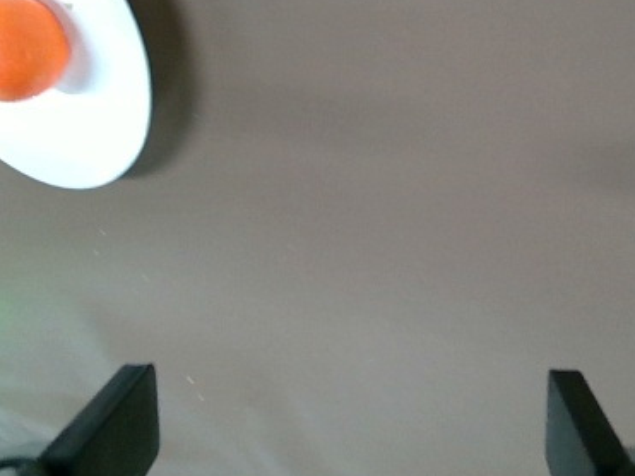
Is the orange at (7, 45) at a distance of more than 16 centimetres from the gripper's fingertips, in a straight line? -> yep
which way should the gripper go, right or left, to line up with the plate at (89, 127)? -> left
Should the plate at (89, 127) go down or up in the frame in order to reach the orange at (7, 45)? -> up
